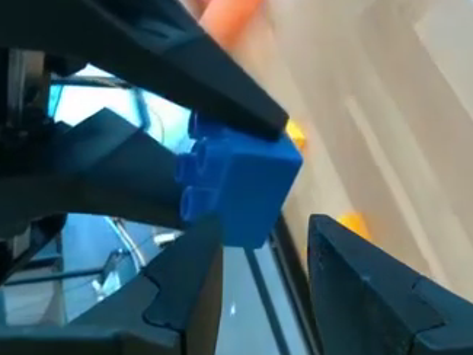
How much do the fingers need to go left or right to get in line with the block at (239,184)? Answer in mm. Reply in plain English. It's 6 mm to the left.
how far is the block at (239,184) in front of gripper along the direction its pointing
Answer in mm. Reply in plain English. 19 mm ahead.
